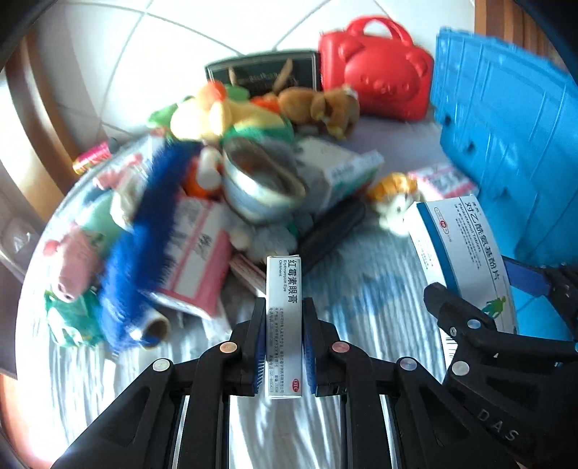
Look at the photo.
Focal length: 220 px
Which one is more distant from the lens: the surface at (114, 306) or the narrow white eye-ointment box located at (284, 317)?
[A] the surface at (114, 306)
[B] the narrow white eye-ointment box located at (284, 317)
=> [A]
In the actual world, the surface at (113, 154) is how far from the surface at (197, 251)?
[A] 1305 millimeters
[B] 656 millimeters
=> [B]
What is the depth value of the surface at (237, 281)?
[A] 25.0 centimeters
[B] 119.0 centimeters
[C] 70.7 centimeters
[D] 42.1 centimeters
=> [A]
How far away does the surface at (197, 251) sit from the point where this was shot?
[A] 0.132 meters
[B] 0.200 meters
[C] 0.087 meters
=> [B]
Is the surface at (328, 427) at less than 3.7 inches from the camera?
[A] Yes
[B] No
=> [B]
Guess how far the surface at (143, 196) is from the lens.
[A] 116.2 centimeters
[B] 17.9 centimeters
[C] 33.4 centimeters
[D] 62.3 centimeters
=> [B]
